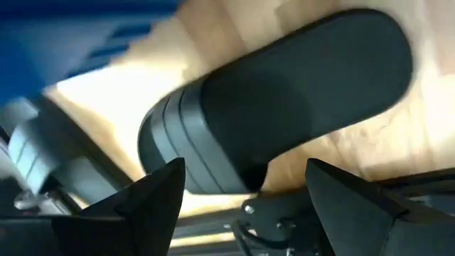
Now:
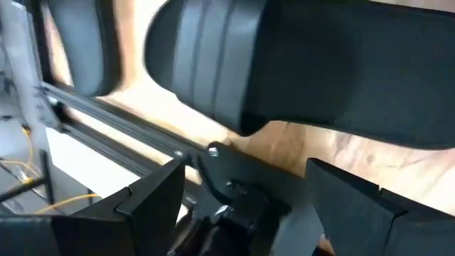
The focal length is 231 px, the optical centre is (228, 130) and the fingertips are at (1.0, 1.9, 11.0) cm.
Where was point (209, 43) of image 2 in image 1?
[183, 147]
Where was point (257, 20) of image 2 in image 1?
[200, 112]
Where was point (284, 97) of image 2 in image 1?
[264, 141]
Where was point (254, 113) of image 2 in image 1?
[251, 165]
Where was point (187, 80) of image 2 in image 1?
[191, 181]
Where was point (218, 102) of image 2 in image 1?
[220, 181]
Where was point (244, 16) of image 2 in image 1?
[190, 116]
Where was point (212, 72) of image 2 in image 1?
[202, 165]
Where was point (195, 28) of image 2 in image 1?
[167, 140]
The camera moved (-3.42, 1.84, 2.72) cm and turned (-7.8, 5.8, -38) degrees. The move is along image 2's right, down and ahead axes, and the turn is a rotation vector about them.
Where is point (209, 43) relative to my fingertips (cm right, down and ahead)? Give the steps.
Match in image 1: (183, 147)
Lens distortion: small
Without the rotation = (183, 147) rotated by (7.8, -5.8, 38) degrees = (169, 78)
Disparity in x = 169 − 209 = -40 px
Pixels from centre = 169 − 228 = -59 px
Depth = (focal length × move right − pixels from centre × move ahead) / disparity = (231 × (-3.42) − (-59) × 2.72) / (-40) = (-790.02 − (-160.48)) / (-40) = -629.54 / (-40) = 15.7 cm
Right of the camera = (x − centre x) × depth / focal length = (209 − 228) × 15.7 / 231 = -1.3 cm
Down from the camera = (y − centre y) × depth / focal length = (43 − 130) × 15.7 / 231 = -5.9 cm
Offset = (right, down, depth) − fingertips = (-1.3, -5.9, 15.7) − (1.0, 1.9, 11.0) = (-2.3, -7.8, 4.7) cm
Is that point where the fingertips would close? no
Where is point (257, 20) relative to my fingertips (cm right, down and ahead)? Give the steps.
Match in image 1: (200, 112)
Lens distortion: small
Without the rotation = (200, 112) rotated by (7.8, -5.8, 38) degrees = (205, 60)
Disparity in x = 205 − 257 = -52 px
Pixels from centre = 205 − 228 = -23 px
Depth = (focal length × move right − pixels from centre × move ahead) / disparity = (231 × (-3.42) − (-23) × 2.72) / (-52) = (-790.02 − (-62.56)) / (-52) = -727.46 / (-52) = 14.0 cm
Right of the camera = (x − centre x) × depth / focal length = (257 − 228) × 14.0 / 231 = 1.8 cm
Down from the camera = (y − centre y) × depth / focal length = (20 − 130) × 14.0 / 231 = -6.7 cm
Offset = (right, down, depth) − fingertips = (1.8, -6.7, 14.0) − (1.0, 1.9, 11.0) = (0.8, -8.6, 3.0) cm
Is that point where the fingertips would close? no
